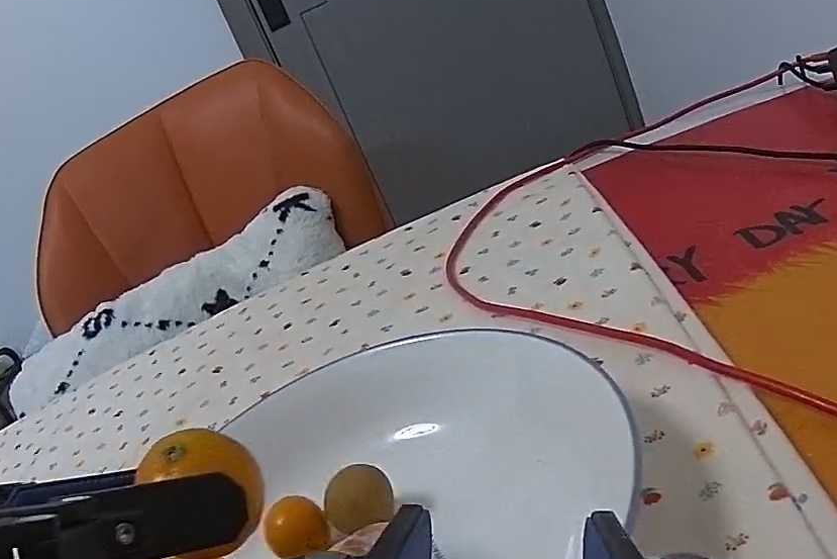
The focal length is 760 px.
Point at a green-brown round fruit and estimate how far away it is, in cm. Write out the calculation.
Location: (361, 491)
Endpoints: (324, 507), (391, 485)
Size in the image = sqrt((391 - 324)^2 + (507 - 485)^2) = 71 px
Actual size ≈ 2.6 cm
Depth = focal length * actual size / size in the image = 760 * 2.6 / 71 = 27.8 cm
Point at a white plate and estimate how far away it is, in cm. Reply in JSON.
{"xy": [508, 433], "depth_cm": 27.8}
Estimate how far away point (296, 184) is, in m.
0.921
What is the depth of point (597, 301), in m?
0.366
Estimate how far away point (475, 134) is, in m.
1.900
